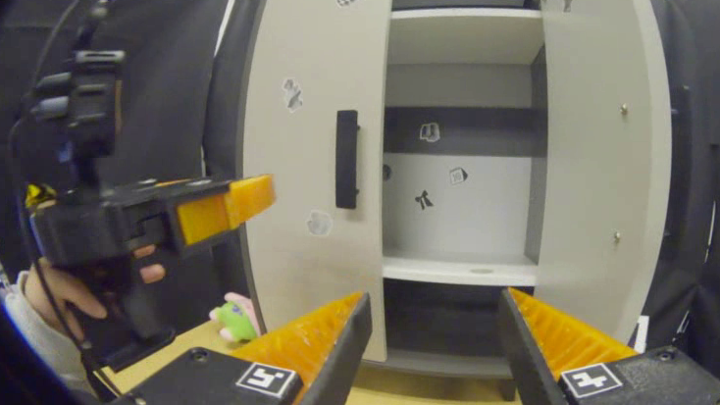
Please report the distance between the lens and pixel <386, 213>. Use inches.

30.1 in

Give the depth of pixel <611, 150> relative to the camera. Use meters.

0.164 m

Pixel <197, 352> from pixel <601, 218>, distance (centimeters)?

25.8 cm

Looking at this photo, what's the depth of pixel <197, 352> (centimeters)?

8.8 cm

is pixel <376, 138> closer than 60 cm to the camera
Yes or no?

Yes

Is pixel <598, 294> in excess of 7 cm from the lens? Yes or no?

Yes

